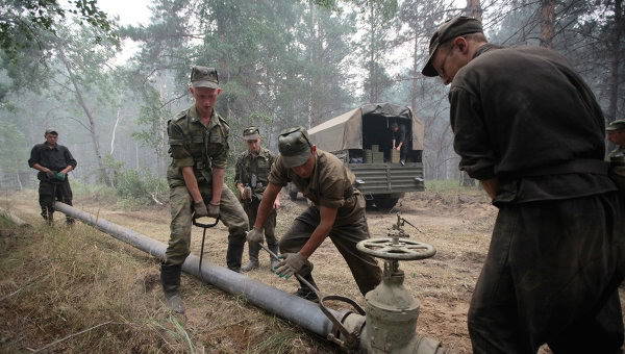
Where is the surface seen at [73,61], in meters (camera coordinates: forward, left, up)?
(22.12, 15.19, 7.32)

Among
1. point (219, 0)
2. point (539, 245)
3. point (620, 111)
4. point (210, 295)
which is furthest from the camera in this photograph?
point (219, 0)

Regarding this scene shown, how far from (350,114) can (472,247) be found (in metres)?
5.05

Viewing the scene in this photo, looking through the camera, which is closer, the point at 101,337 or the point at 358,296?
the point at 101,337

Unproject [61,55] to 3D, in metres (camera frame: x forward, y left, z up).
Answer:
(21.19, 15.25, 7.39)

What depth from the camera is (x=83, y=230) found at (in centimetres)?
565

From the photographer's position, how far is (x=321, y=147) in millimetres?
10695

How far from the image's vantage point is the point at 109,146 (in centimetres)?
5788

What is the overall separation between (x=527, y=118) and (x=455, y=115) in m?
0.29

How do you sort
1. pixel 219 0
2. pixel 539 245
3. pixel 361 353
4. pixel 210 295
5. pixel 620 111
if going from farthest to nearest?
pixel 219 0 → pixel 620 111 → pixel 210 295 → pixel 361 353 → pixel 539 245

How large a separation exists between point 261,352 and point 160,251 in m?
2.26

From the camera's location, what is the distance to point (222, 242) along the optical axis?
6.14 meters

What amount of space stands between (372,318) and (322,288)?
1882 millimetres

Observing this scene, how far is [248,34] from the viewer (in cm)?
1525

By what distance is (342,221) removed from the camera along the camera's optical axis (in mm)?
2951

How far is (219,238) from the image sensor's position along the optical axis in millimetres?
6402

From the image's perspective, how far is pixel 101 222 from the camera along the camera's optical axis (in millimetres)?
5438

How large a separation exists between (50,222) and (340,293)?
5.52 meters

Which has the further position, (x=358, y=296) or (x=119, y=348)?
(x=358, y=296)

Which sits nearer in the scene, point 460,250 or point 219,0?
point 460,250

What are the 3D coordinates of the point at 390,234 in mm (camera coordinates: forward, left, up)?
(2113, -471, -351)

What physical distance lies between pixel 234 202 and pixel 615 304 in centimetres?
313

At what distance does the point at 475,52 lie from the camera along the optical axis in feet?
5.67
